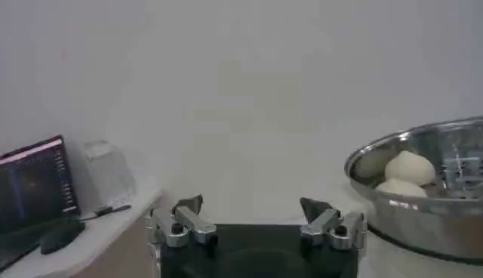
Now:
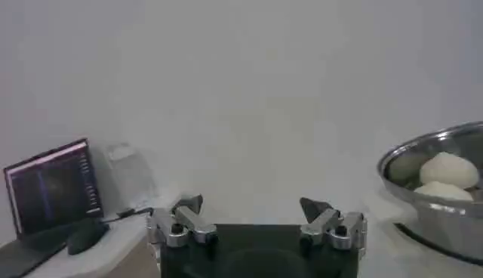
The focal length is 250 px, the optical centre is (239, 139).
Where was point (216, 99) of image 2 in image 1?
[196, 97]
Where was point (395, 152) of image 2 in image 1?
[361, 151]
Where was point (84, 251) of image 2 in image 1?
[58, 251]
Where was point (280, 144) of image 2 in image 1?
[258, 142]
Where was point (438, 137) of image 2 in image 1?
[400, 137]
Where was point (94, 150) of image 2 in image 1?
[70, 148]
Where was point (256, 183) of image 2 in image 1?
[234, 181]
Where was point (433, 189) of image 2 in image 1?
[392, 187]
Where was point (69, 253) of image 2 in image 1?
[42, 253]
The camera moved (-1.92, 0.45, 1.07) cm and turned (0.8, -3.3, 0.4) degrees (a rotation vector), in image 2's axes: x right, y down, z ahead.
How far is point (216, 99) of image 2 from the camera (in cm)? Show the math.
Same point in image 1: (196, 97)
Lens distortion: small
With the camera's turn undone = (196, 97) rotated by (-0.8, 3.3, -0.4) degrees = (210, 101)
Shift in x = 210 − 216 = -6 px, too small to triangulate
Estimated depth ≈ 72.8 cm
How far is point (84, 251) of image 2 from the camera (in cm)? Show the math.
Same point in image 1: (58, 251)
Lens distortion: small
With the camera's turn undone = (58, 251) rotated by (-0.8, 3.3, -0.4) degrees = (79, 252)
Shift in x = 79 − 84 = -5 px, too small to triangulate
Estimated depth ≈ 54.8 cm
